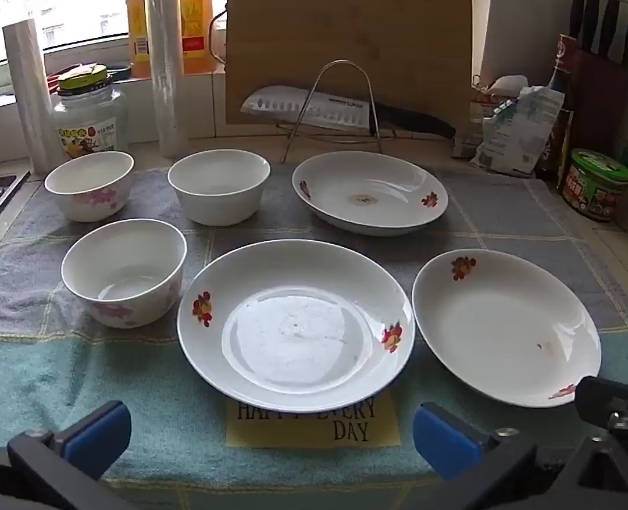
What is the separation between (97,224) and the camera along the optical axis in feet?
1.474

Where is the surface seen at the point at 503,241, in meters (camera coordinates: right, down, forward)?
(0.222, -0.020, 0.475)

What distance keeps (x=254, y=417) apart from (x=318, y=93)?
428 millimetres

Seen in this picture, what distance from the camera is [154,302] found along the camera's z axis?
1.000 ft

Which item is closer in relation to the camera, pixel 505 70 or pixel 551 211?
pixel 551 211

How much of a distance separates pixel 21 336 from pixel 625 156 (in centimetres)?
81.7

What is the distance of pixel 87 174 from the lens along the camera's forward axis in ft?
1.571

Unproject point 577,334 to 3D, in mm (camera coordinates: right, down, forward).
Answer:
(240, 65, 336)

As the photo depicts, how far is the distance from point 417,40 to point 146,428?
573 millimetres

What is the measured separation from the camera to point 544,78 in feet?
2.090

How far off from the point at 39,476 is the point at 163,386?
0.238 meters

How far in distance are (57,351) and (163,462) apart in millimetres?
138

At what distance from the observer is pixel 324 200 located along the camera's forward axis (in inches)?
19.75

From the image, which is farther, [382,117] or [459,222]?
[382,117]

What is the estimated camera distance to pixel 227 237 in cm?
44.2

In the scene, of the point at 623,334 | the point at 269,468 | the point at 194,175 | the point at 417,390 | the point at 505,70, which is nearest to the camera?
the point at 269,468

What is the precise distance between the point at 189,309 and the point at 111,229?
115 millimetres

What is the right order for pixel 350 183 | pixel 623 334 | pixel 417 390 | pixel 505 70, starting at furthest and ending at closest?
1. pixel 505 70
2. pixel 350 183
3. pixel 623 334
4. pixel 417 390

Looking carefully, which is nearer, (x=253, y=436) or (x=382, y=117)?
(x=253, y=436)

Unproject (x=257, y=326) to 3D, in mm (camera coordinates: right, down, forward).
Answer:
(-45, 56, 338)

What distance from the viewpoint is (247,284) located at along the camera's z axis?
0.366 metres

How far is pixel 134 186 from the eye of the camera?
1.710ft

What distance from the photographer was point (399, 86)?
0.568m
